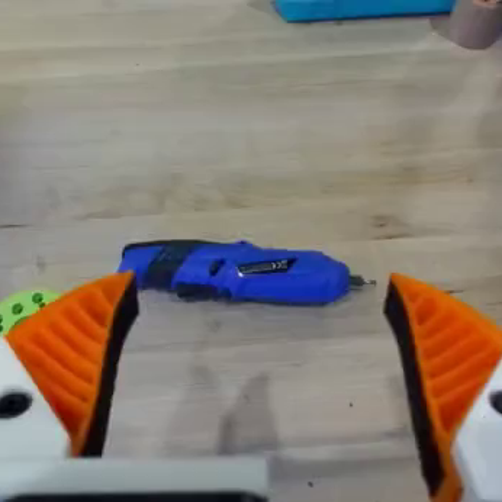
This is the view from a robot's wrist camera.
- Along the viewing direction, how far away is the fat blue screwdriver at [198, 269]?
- around 46 centimetres
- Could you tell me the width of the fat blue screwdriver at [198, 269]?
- around 5 centimetres
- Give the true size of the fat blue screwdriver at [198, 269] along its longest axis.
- around 22 centimetres
